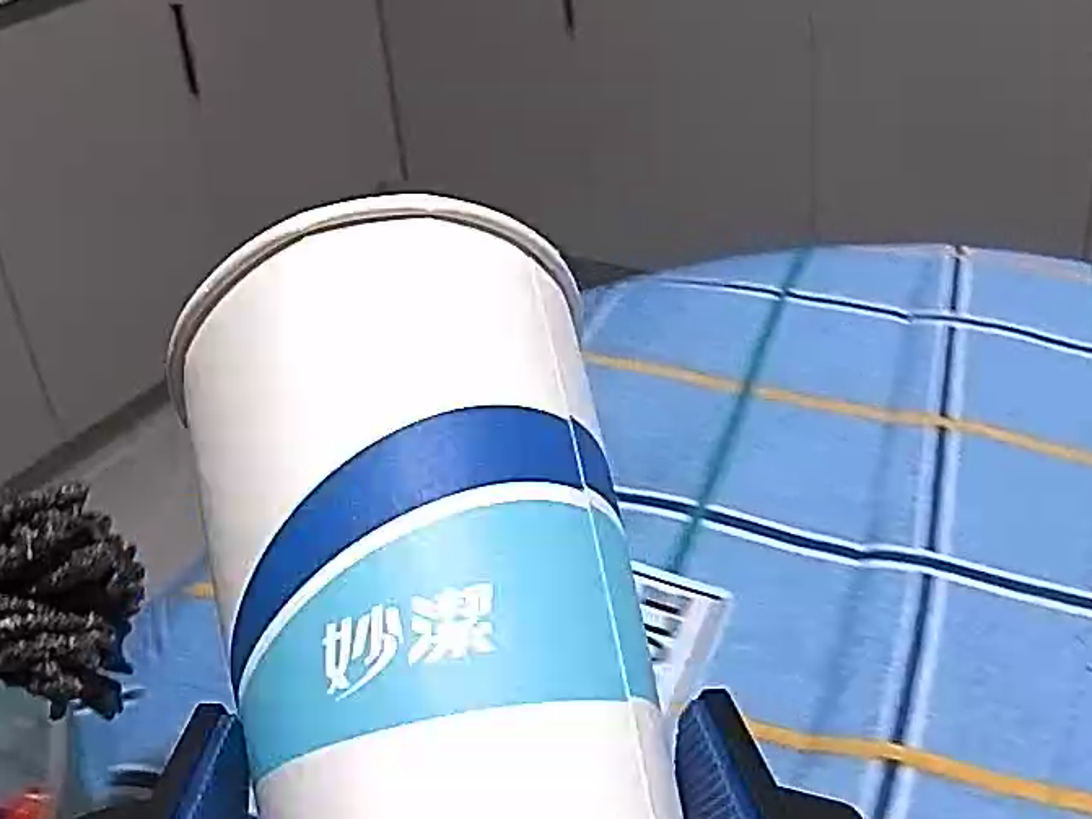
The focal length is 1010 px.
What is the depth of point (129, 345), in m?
1.520
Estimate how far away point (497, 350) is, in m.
0.120
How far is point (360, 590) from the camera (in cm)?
10.3
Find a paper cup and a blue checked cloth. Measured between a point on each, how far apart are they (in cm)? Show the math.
Paper cup: at (459, 740), depth ≈ 9.6 cm
Blue checked cloth: at (1065, 549), depth ≈ 29.3 cm
Offset in the image plane ≈ 20.6 cm
Depth offset = 29.3 - 9.6 = 19.7 cm
Total distance = sqrt(offset in the image plane^2 + depth offset^2) = sqrt(20.6^2 + 19.7^2) = 28.5 cm
